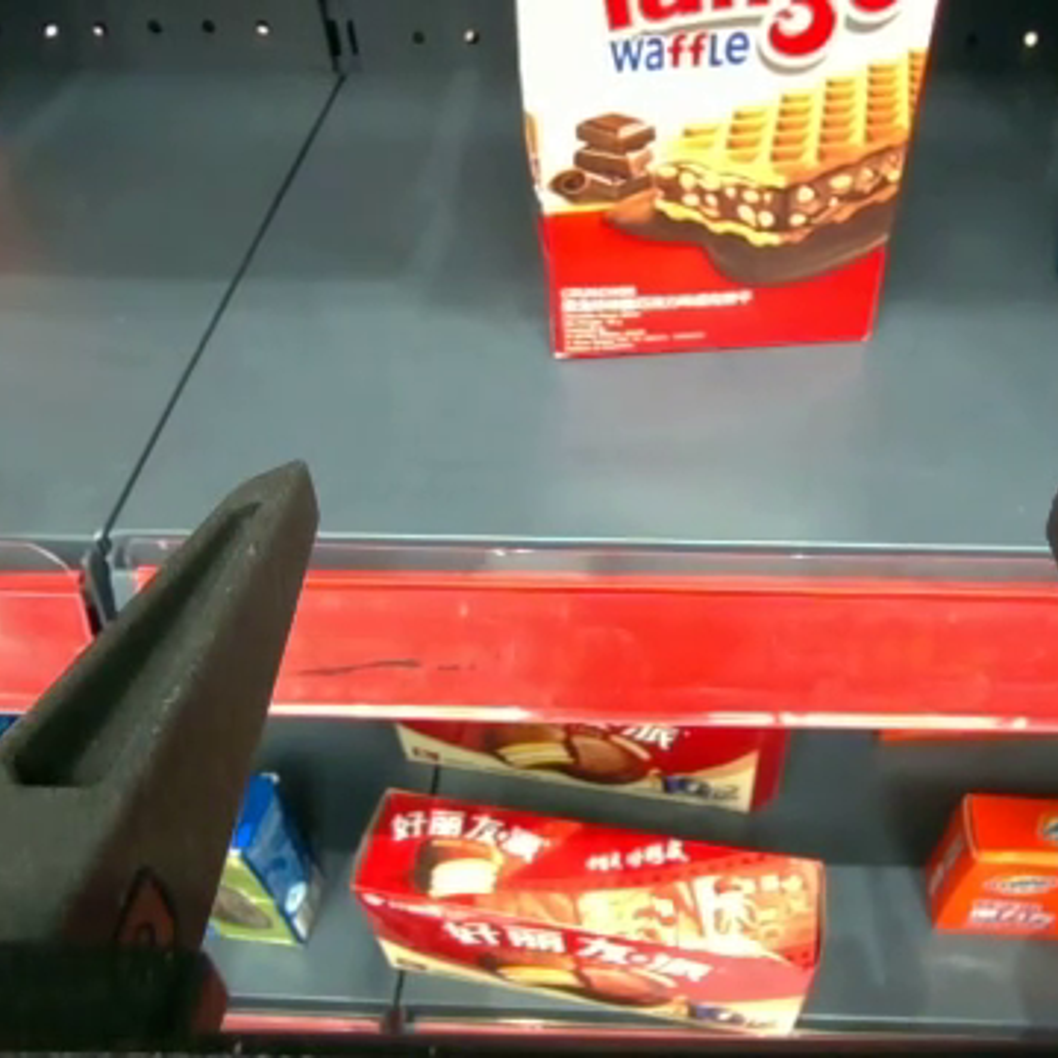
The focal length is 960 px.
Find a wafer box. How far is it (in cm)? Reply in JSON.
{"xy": [715, 163], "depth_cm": 25.3}
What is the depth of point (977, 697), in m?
0.247
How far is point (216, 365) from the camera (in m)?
0.299
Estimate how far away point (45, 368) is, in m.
0.298
